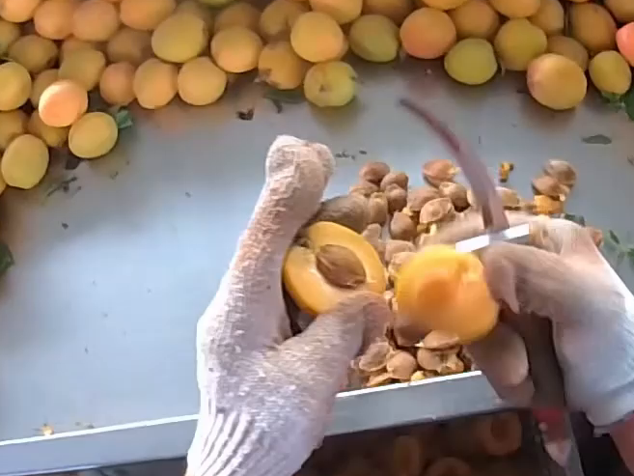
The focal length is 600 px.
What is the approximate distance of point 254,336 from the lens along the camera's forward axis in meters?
0.255

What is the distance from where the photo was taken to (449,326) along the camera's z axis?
0.261 m

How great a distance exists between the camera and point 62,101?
0.489 meters

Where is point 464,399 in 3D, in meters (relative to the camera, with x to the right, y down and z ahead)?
(0.090, 0.095, 0.343)

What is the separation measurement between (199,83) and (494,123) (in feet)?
0.846

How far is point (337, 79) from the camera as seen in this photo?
0.486 meters

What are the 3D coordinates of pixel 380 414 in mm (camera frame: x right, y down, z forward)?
(40, 107, 351)

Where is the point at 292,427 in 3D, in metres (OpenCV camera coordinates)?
(-0.011, 0.081, 0.247)

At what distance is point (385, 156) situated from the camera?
48.9 centimetres

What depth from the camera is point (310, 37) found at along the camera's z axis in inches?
19.34

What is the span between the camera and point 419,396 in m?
0.347

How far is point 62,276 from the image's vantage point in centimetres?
48.0

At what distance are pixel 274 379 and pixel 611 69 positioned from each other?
0.415 m

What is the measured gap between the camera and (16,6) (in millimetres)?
519
